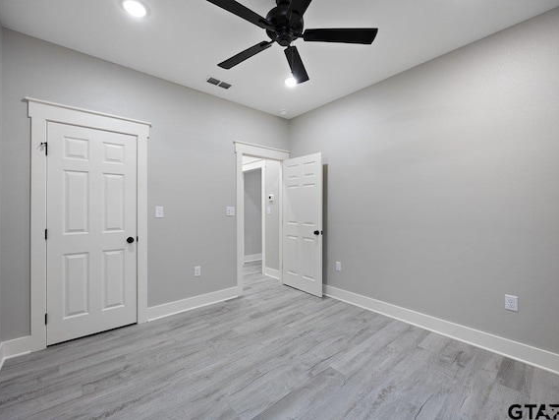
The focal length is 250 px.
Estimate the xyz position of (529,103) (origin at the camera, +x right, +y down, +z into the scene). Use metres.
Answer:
(2.06, -0.88, 2.11)

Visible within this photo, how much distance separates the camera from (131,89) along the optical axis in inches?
109

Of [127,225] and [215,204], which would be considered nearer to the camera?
[127,225]

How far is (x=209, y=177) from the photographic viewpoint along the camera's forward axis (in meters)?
3.34

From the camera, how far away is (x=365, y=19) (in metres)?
2.06

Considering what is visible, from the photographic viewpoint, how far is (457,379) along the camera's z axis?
1897 mm

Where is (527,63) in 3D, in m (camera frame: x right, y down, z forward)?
(2.05, -1.21, 2.12)

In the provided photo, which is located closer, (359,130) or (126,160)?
(126,160)

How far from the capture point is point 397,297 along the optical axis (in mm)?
2942

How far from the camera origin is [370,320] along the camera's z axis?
289 cm

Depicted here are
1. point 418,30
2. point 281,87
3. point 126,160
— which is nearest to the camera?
point 418,30

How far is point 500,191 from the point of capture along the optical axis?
7.39ft

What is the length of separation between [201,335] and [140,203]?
1549 mm

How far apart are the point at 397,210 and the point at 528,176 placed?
3.66 feet

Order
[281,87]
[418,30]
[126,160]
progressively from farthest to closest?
1. [281,87]
2. [126,160]
3. [418,30]

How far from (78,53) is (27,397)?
2.90 meters

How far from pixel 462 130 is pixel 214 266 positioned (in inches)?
125

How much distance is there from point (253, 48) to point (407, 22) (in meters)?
1.31

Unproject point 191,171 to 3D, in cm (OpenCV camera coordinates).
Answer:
(-112, -48, 317)

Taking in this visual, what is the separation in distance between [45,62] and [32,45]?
14 cm

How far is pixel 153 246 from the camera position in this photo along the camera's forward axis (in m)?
2.88

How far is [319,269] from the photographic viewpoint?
3590mm
